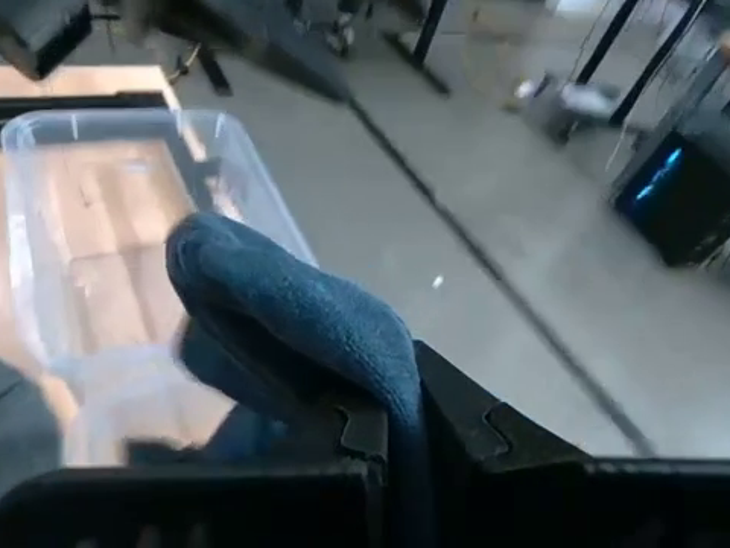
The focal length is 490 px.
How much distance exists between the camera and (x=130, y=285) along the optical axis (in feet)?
1.576

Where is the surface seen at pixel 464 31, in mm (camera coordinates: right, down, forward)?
(785, -1915, 3883)

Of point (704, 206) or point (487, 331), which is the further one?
point (704, 206)

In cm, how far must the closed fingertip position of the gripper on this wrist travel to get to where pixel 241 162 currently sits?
37.3

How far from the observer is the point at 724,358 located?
2050 millimetres

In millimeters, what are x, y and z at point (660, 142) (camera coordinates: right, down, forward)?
(1469, -654, 2460)

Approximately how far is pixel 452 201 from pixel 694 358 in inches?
46.36

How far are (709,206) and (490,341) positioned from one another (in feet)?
4.411

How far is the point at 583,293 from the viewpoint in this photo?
208.5 centimetres

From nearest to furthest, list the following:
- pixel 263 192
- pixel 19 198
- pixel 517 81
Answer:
pixel 19 198 → pixel 263 192 → pixel 517 81

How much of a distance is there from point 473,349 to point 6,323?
1472 millimetres

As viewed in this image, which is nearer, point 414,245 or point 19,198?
point 19,198

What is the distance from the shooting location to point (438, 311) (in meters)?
1.777

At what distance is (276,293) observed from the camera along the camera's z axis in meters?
0.090

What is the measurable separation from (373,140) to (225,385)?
2.422m

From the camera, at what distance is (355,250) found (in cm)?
187.5

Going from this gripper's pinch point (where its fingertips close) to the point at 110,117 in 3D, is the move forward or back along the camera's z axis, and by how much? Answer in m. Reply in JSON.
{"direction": "forward", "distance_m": 0.303}

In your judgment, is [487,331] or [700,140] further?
[700,140]

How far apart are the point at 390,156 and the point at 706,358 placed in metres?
1.612

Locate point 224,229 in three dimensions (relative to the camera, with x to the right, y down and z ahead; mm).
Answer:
(-30, -10, 104)

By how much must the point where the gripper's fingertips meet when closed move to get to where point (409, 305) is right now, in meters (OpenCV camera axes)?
(0.151, 0.092, 1.647)

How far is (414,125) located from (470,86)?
822mm

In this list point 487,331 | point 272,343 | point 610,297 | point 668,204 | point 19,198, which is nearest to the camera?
point 272,343

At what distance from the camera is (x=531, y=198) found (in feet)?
8.146

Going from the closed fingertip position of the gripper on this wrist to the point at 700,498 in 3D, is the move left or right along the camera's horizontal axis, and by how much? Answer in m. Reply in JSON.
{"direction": "right", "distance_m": 0.017}

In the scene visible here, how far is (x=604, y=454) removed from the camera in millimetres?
1559

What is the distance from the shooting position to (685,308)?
2213mm
